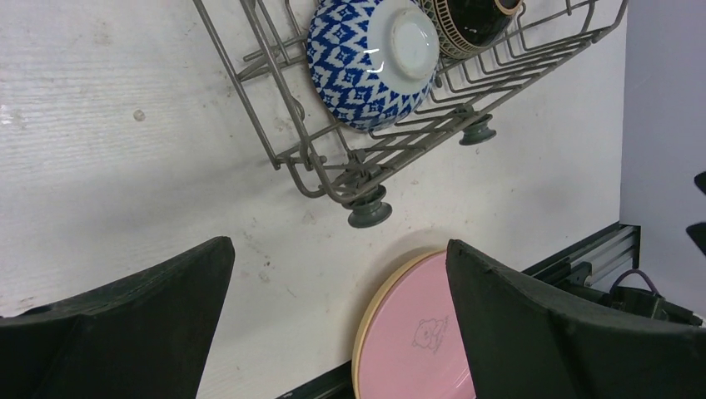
Sideways direction for the pink white-dotted plate located at (x=410, y=365) to reach alignment with the gripper, in image terms: left.
Vertical direction in the photo, the blue-white patterned bowl located at (x=374, y=41) to the pink white-dotted plate located at (x=410, y=365): down.
Vertical direction in the photo, the tan plate located at (x=395, y=276) to the pink white-dotted plate located at (x=410, y=365): down.
the pink white-dotted plate located at (x=410, y=365) is the destination; in depth from the camera, the blue-white patterned bowl located at (x=374, y=41) goes farther
The sideways direction that takes the gripper toward the tan plate located at (x=395, y=276) is right.
